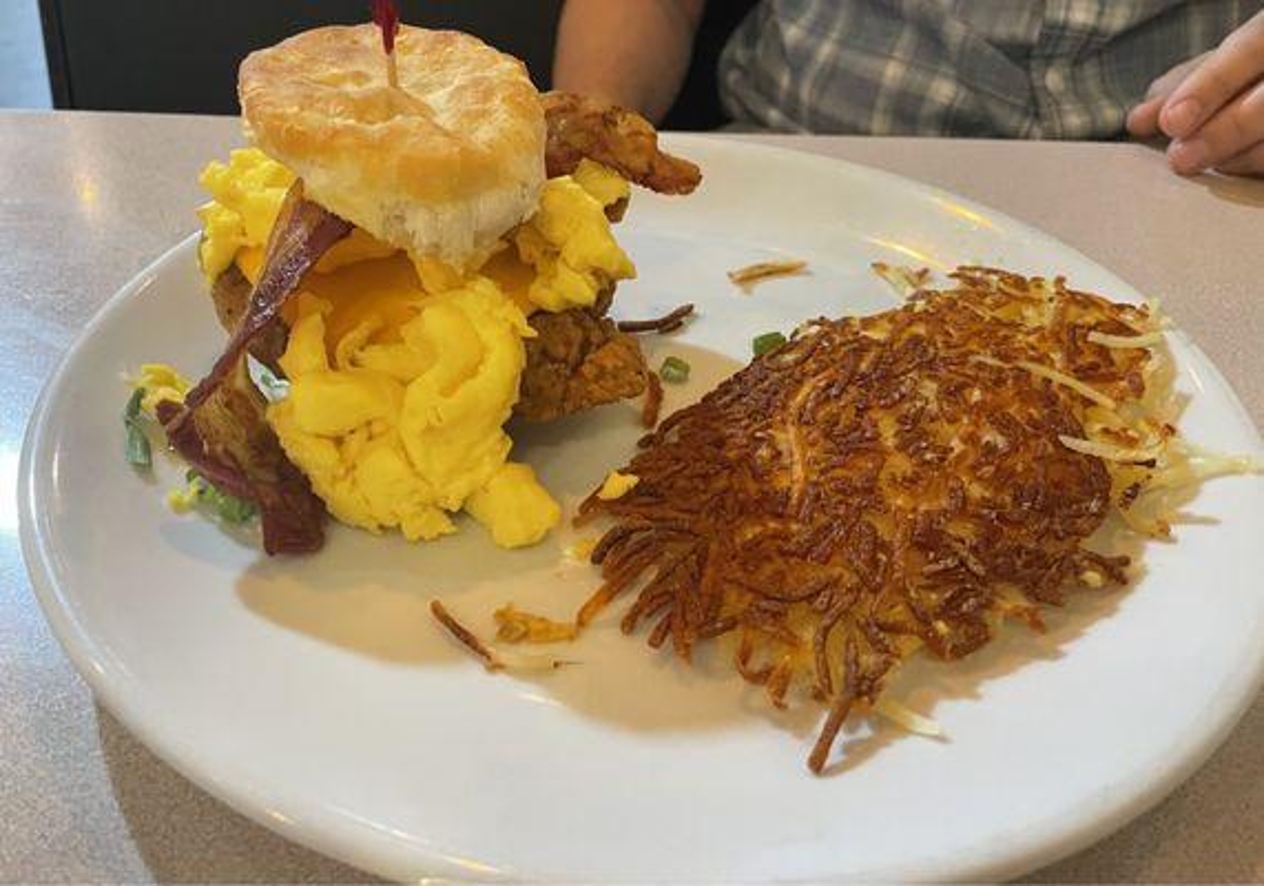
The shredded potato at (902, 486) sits 19 inches from the camera.
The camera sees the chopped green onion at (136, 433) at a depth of 21 inches.
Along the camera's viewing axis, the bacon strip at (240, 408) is 20 inches out.
